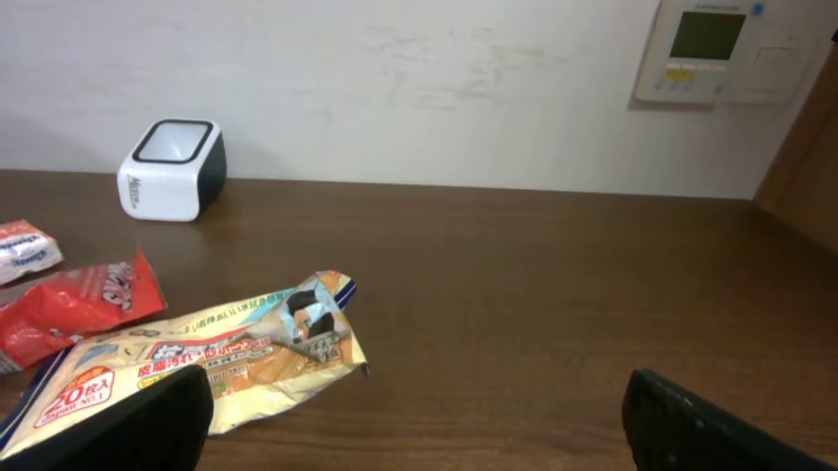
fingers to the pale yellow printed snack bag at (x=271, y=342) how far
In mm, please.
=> 195 millimeters.
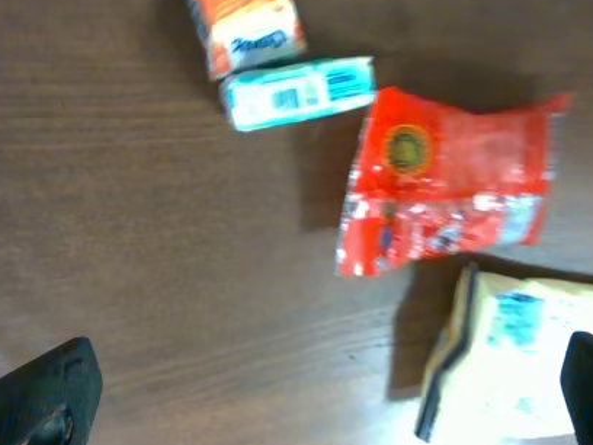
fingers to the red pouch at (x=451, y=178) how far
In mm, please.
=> 205 millimeters.
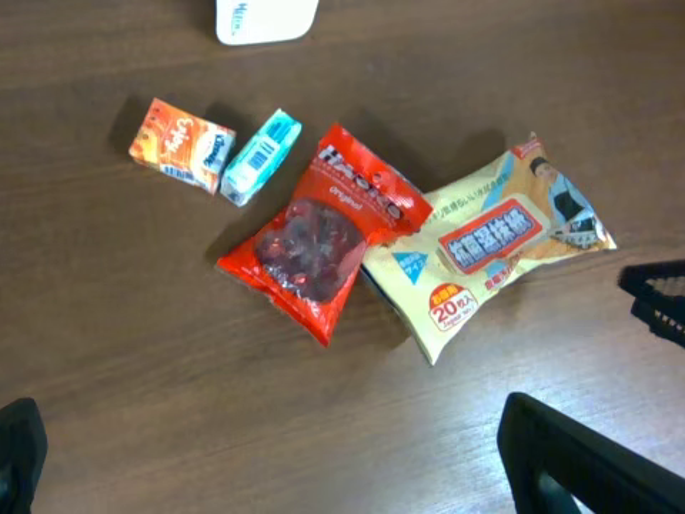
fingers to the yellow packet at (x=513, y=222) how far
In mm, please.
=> 387 millimeters.
